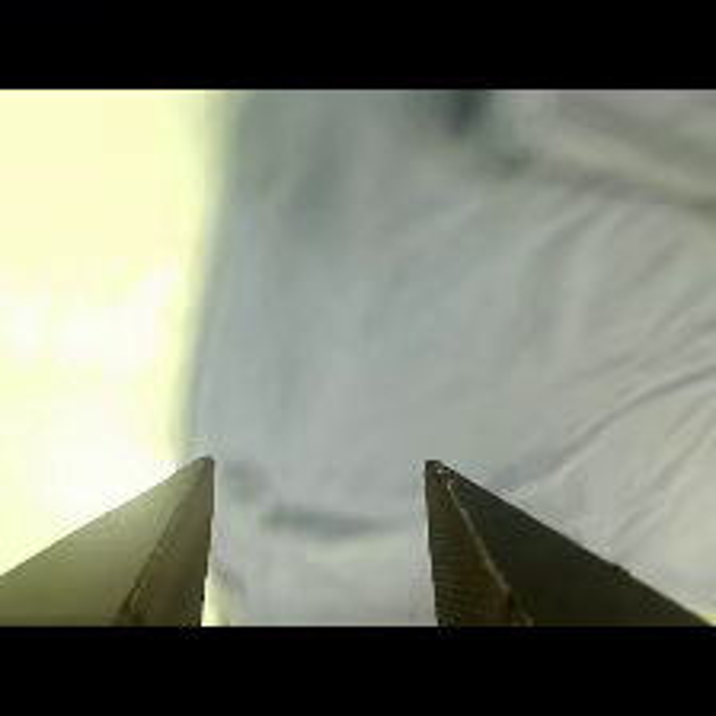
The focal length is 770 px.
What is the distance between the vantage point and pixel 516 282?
0.317m

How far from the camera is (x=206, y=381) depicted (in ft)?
0.867

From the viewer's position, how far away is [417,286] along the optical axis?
0.955 ft

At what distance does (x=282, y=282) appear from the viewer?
0.857 ft

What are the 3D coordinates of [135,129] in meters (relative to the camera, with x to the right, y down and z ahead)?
(-0.055, -0.067, 0.215)

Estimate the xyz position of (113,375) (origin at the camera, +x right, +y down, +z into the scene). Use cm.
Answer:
(-7.0, 0.2, 24.6)

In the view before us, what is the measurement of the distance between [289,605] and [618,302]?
206 millimetres

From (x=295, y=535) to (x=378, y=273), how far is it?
0.119 m

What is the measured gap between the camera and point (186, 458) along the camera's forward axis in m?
0.277

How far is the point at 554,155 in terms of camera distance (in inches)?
11.70

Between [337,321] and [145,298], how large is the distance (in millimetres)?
72

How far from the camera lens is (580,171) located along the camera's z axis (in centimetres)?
30.8

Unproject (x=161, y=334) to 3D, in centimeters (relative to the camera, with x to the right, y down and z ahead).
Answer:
(-5.6, -1.2, 24.8)

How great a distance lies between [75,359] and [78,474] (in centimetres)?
4.4

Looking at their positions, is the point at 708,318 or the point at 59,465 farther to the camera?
the point at 708,318

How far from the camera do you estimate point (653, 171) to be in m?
0.330

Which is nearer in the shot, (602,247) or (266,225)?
(266,225)

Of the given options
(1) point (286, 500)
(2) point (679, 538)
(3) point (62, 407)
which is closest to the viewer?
(3) point (62, 407)

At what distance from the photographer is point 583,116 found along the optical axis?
29.6 centimetres

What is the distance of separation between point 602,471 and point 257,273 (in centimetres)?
25.8

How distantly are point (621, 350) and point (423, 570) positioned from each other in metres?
0.147

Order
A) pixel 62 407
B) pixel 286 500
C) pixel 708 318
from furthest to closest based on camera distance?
pixel 708 318 > pixel 286 500 > pixel 62 407

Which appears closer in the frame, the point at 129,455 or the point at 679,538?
the point at 129,455
